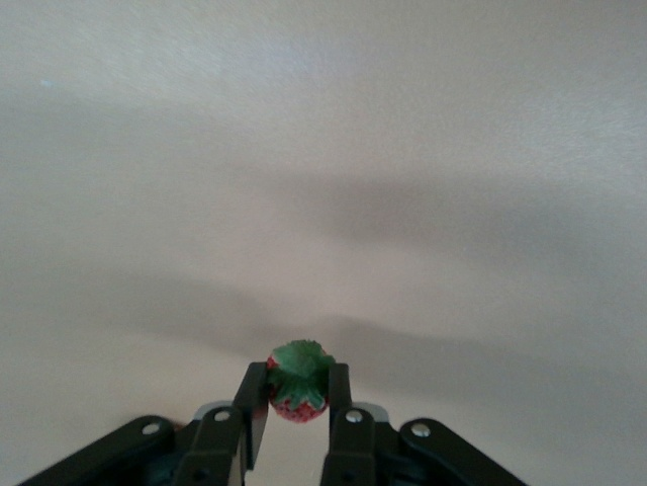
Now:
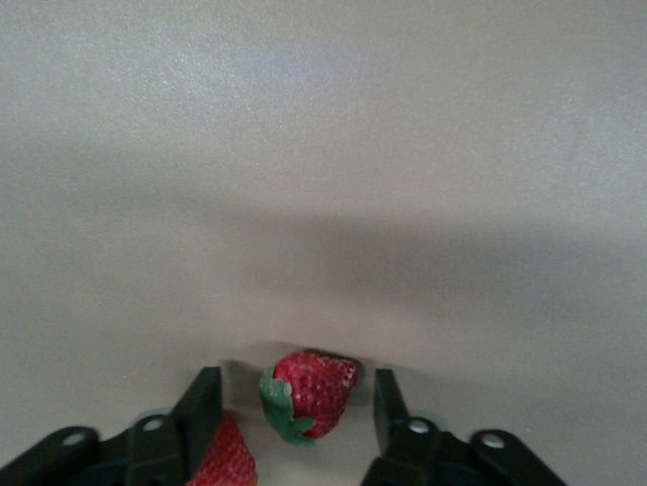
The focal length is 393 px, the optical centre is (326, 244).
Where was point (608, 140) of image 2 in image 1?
[337, 303]
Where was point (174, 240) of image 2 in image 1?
[59, 356]
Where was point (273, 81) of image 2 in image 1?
[111, 261]
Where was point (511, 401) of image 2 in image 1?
[293, 462]
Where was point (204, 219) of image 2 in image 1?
[77, 344]
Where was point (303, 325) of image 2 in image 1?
[150, 411]
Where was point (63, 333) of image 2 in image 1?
out of view
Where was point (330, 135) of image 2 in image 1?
[152, 295]
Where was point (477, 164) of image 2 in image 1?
[252, 316]
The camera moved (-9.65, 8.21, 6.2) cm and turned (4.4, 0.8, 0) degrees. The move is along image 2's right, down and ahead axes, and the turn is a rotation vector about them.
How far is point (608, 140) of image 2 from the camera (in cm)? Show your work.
In image 1: (337, 303)
Lens distortion: small
Without the rotation = (337, 303) rotated by (-4.4, -0.8, 0) degrees = (332, 334)
Shift in x = 332 - 608 = -276 px
Pixels from centre = 332 - 326 = 6 px
Depth = (focal length * move right - pixels from centre * move ahead) / shift = (393 * (-9.65) - 6 * 6.2) / (-276) = (-3792.45 - 37.2) / (-276) = -3829.65 / (-276) = 13.9 cm
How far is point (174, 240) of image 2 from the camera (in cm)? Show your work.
In image 1: (59, 356)
Lens distortion: small
Without the rotation = (59, 356) rotated by (-4.4, -0.8, 0) degrees = (44, 391)
Shift in y = 391 - 240 = 151 px
Pixels from centre = 391 - 244 = 147 px
Depth = (focal length * move down - pixels from centre * move ahead) / shift = (393 * 8.21 - 147 * 6.2) / 151 = (3226.53 - 911.4) / 151 = 2315.13 / 151 = 15.3 cm
